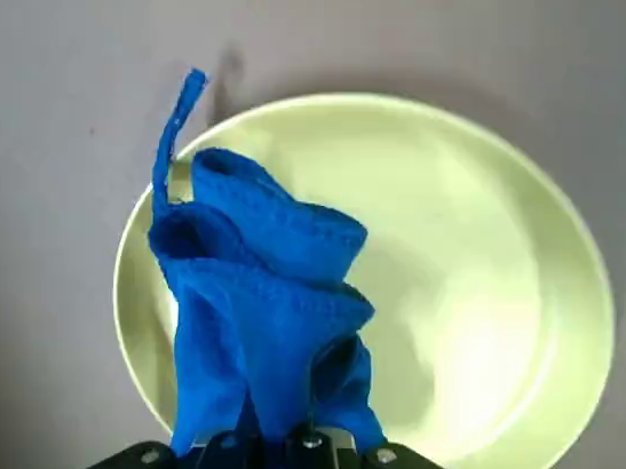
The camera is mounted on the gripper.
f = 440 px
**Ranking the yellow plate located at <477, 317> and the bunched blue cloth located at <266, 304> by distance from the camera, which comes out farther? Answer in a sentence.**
The yellow plate is the farther one.

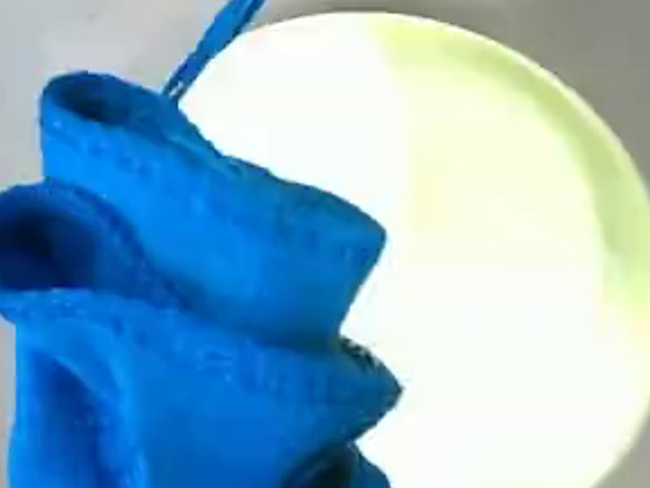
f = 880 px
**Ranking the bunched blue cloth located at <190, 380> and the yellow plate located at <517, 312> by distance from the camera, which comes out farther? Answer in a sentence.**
The yellow plate is the farther one.

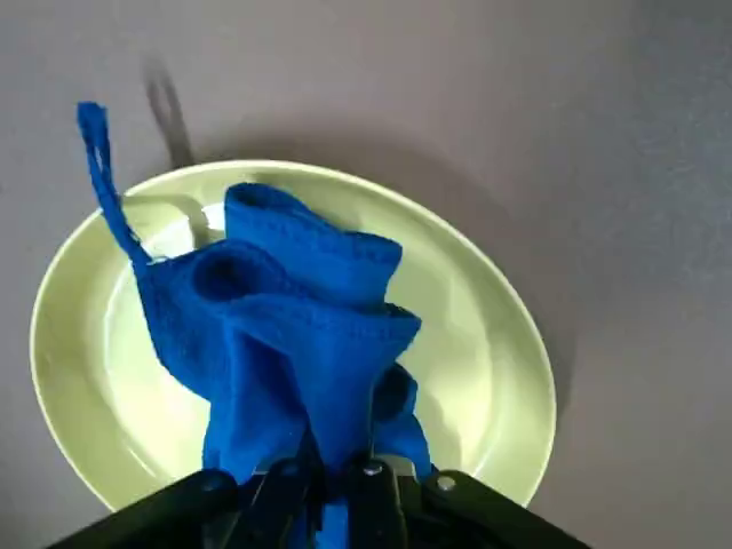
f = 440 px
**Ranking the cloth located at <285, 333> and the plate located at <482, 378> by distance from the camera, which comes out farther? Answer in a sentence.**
The plate is the farther one.

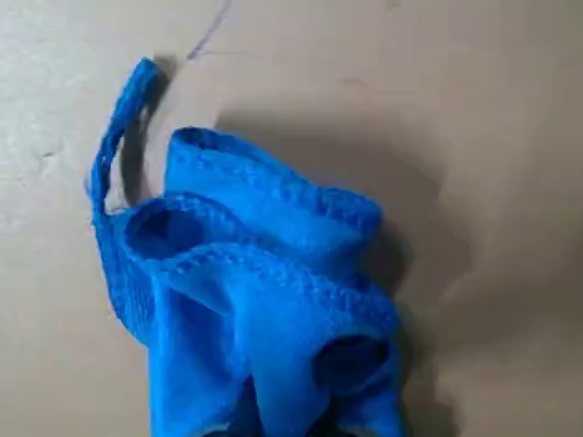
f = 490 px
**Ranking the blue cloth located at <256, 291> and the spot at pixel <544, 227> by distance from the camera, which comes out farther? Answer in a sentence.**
The spot at pixel <544, 227> is the farther one.

